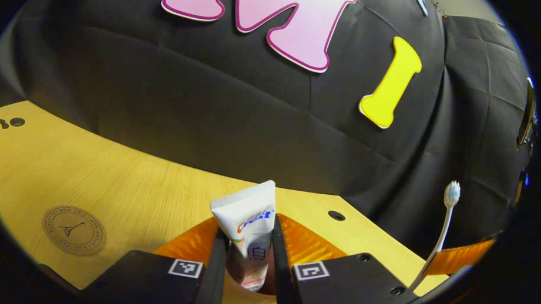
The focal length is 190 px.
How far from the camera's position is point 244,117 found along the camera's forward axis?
0.365 metres

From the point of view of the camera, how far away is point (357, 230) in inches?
16.10

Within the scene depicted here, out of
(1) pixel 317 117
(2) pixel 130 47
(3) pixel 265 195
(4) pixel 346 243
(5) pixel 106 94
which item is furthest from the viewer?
(1) pixel 317 117

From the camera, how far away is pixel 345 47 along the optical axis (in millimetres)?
335

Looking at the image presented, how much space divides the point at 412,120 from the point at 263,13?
592mm

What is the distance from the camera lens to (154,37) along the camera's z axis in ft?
0.733

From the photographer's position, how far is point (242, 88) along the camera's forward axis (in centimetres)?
32.9

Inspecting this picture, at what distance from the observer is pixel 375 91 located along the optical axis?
41.8cm

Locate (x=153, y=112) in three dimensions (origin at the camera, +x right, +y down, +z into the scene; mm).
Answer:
(-228, -84, 308)

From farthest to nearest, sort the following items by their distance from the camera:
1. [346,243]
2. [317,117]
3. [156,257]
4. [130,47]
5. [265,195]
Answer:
[317,117] > [346,243] > [130,47] > [265,195] > [156,257]

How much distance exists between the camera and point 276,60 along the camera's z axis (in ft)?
1.033

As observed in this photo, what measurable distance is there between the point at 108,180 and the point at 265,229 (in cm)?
28.1

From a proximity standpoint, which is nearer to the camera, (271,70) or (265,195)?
(265,195)

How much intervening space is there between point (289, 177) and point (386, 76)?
413mm

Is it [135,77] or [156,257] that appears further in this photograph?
[135,77]

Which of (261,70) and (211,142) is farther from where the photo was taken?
(211,142)

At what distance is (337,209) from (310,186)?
116 mm

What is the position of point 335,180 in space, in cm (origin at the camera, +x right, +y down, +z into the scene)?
(20.0, 10.3, 55.3)

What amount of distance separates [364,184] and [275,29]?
2.007ft

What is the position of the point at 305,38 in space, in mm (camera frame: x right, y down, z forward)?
(76, -251, 303)

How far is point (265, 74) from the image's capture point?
1.065ft

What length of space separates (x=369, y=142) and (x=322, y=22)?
0.392 meters

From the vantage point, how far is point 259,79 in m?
0.328
